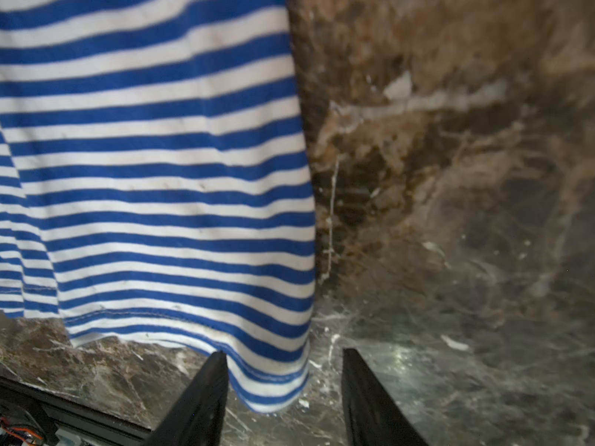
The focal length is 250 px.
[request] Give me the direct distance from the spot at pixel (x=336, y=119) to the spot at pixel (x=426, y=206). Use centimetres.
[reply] 3.7 centimetres
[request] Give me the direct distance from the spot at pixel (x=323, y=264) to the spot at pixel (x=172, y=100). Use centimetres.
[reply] 7.4 centimetres
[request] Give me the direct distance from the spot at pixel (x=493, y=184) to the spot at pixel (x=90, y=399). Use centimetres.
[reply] 31.8 centimetres
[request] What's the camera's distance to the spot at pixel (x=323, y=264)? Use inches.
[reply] 3.8 inches
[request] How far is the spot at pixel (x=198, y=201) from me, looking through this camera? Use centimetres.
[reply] 9.1 centimetres
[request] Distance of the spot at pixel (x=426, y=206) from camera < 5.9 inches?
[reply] yes
